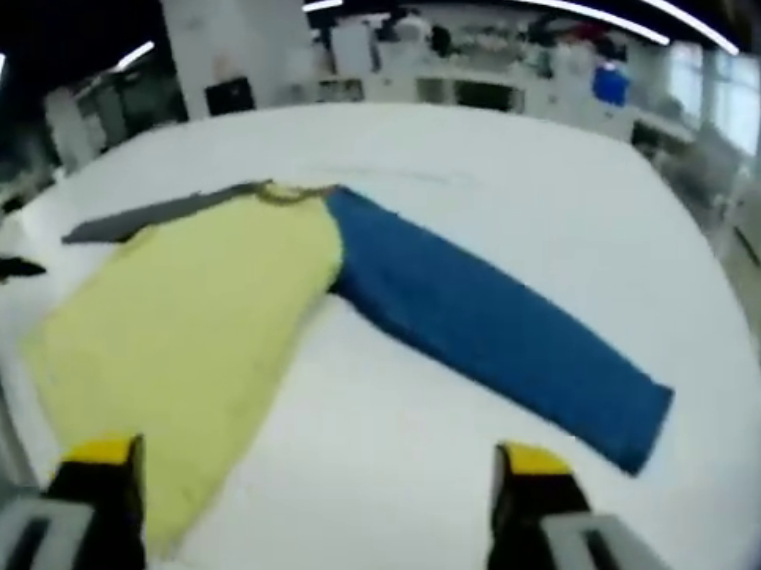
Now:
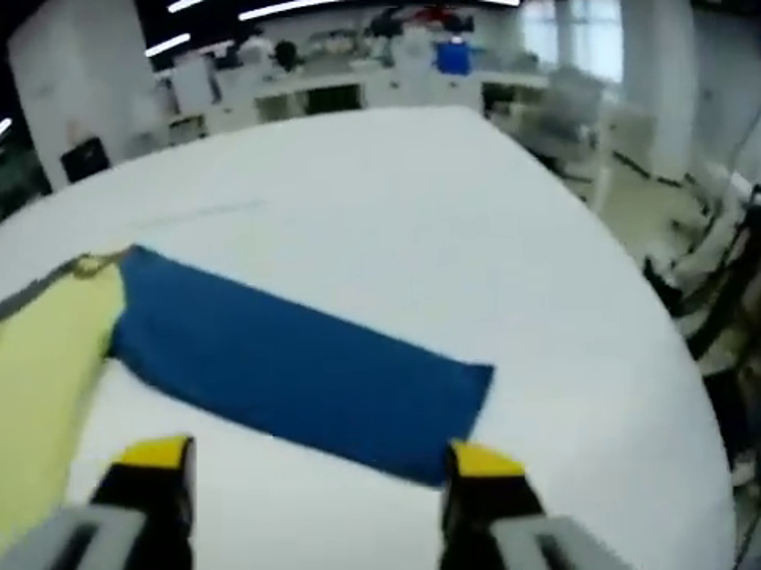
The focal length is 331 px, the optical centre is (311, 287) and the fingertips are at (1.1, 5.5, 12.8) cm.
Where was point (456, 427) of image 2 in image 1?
[645, 431]
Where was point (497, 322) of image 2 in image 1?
[671, 355]
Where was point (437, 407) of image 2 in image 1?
[631, 412]
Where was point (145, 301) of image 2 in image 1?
[370, 245]
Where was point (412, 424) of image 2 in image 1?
[619, 420]
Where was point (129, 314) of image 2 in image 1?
[355, 253]
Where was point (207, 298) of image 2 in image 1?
[435, 258]
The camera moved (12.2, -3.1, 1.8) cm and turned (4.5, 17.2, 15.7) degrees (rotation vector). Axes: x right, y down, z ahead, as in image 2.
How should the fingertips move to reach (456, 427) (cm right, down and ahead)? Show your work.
Same point in image 1: (645, 431)
Lens distortion: large, but it mostly cancels out here
Corrected for the turn = (645, 431) rotated by (-4.5, -17.2, -15.7) degrees = (515, 361)
Disparity in y = 361 - 427 = -66 px
Pixels from centre = 361 - 287 = 74 px
Depth = (focal length · move down - pixels from centre · move ahead) / disparity = (331 · (-3.1) - 74 · 1.8) / (-66) = (-1026.1 - 133.2) / (-66) = -1159.3 / (-66) = 17.6 cm
Right of the camera ≈ 8.9 cm
Down from the camera ≈ 8.6 cm
From the fingertips = (right, down, depth) - fingertips = (8.9, 8.6, 17.6) - (1.1, 5.5, 12.8) = (7.8, 3.1, 4.8) cm
Between the fingers? no
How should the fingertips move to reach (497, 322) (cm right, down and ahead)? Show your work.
Same point in image 1: (671, 355)
Lens distortion: too large to triangulate
Depth ≈ 22.0 cm
Right of the camera ≈ 13.9 cm
Down from the camera ≈ 2.6 cm
From the fingertips = (right, down, depth) - fingertips = (13.9, 2.6, 22.0) - (1.1, 5.5, 12.8) = (12.8, -2.9, 9.2) cm
Between the fingers? no
